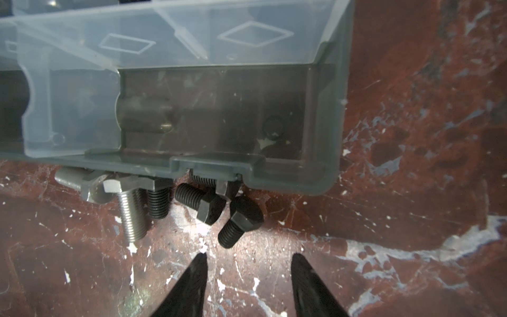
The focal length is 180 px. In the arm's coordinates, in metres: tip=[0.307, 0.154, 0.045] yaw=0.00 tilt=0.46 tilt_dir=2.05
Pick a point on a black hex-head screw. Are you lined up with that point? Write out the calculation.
Black hex-head screw: at (247, 218)
Spot straight below the gripper: (256, 229)
Gap right in the picture ~ -0.002 m
Gap up in the picture ~ 0.016 m
Picture right, in the arm's axes = (cos(yaw), sin(yaw)) = (cos(0.00), sin(0.00)) = (1.000, 0.000)
Picture up, in the arm's axes = (-sin(yaw), cos(yaw)) = (0.000, 1.000)
Move = gap right * picture right + gap up * picture up = -0.002 * (1.000, 0.000) + 0.016 * (0.000, 1.000) = (-0.002, 0.016) m
Target = tip + move = (0.307, 0.154) + (-0.002, 0.016) = (0.305, 0.170) m
Length of the move = sqrt((-0.002)**2 + 0.016**2) = 0.016 m
Lined up (within 0.02 m)? 0.016 < 0.02, so yes
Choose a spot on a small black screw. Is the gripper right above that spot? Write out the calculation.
Small black screw: at (157, 196)
Spot straight below the gripper: (256, 229)
Gap right in the picture ~ -0.069 m
Gap up in the picture ~ 0.024 m
Picture right, in the arm's axes = (cos(yaw), sin(yaw)) = (cos(0.00), sin(0.00)) = (1.000, 0.000)
Picture up, in the arm's axes = (-sin(yaw), cos(yaw)) = (0.000, 1.000)
Move = gap right * picture right + gap up * picture up = -0.069 * (1.000, 0.000) + 0.024 * (0.000, 1.000) = (-0.069, 0.024) m
Target = tip + move = (0.307, 0.154) + (-0.069, 0.024) = (0.238, 0.178) m
Length of the move = sqrt((-0.069)**2 + 0.024**2) = 0.073 m
Lined up (within 0.02 m)? 0.073 >= 0.02, so no
